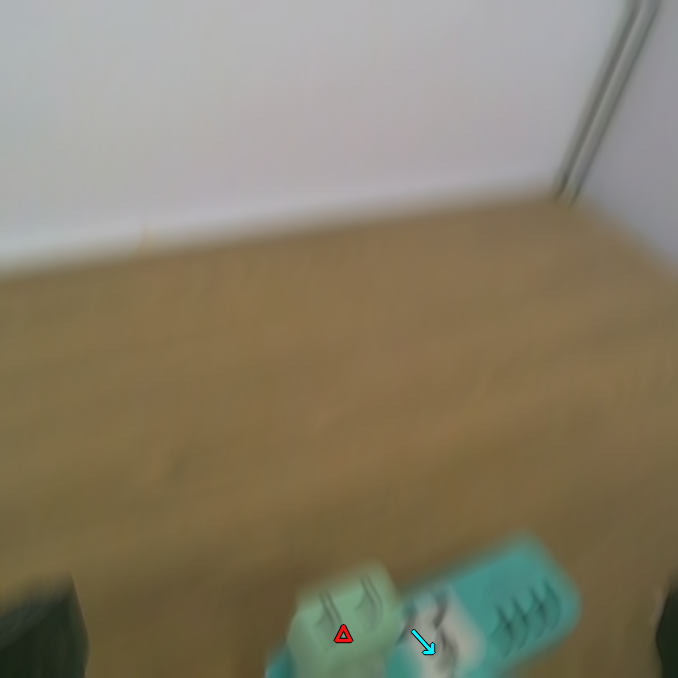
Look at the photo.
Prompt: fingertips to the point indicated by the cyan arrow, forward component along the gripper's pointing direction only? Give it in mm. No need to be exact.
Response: 140 mm more.

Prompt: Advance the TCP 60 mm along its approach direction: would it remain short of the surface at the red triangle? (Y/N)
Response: Y

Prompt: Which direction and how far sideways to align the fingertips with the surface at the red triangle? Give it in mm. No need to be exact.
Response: 9 mm to the left.

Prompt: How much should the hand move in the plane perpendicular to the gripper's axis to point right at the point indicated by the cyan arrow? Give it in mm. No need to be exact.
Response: Shift 30 mm to the right and 157 mm down.

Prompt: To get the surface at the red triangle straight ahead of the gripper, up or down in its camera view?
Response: Shift down.

